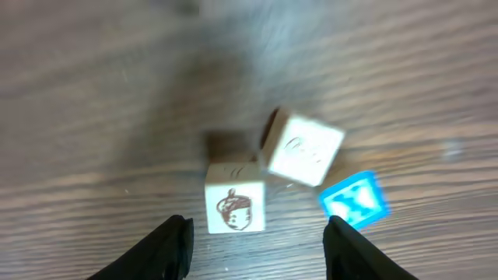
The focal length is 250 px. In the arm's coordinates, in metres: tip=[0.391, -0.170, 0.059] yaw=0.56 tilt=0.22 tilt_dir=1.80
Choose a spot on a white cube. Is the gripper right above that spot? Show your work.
White cube: pixel (234, 179)
Going straight down, the gripper lands at: (242, 187)
Gap right in the image ≈ -0.005 m
Gap up in the image ≈ 0.002 m
Image right, in the arm's axes = (cos(yaw), sin(yaw)) = (cos(0.56), sin(0.56)) = (0.847, 0.531)
Image up, in the arm's axes = (-sin(yaw), cos(yaw)) = (-0.531, 0.847)
Move = gap right * image right + gap up * image up = -0.005 * (0.847, 0.531) + 0.002 * (-0.531, 0.847) = (-0.005, -0.001) m
Target = tip + move = (0.391, -0.170) + (-0.005, -0.001) = (0.386, -0.171) m
Distance to move = sqrt((-0.005)^2 + (-0.001)^2) = 0.005 m
Lined up (within 0.02 m)? 0.005 < 0.02, so yes
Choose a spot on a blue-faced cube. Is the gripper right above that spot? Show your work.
Blue-faced cube: pixel (352, 201)
Going straight down, the gripper lands at: (242, 187)
Gap right in the image ≈ 0.059 m
Gap up in the image ≈ -0.008 m
Image right, in the arm's axes = (cos(yaw), sin(yaw)) = (cos(0.56), sin(0.56)) = (0.847, 0.531)
Image up, in the arm's axes = (-sin(yaw), cos(yaw)) = (-0.531, 0.847)
Move = gap right * image right + gap up * image up = 0.059 * (0.847, 0.531) + (-0.008) * (-0.531, 0.847) = (0.054, 0.025) m
Target = tip + move = (0.391, -0.170) + (0.054, 0.025) = (0.445, -0.145) m
Distance to move = sqrt(0.054^2 + 0.025^2) = 0.060 m
Lined up (within 0.02 m)? 0.060 >= 0.02, so no
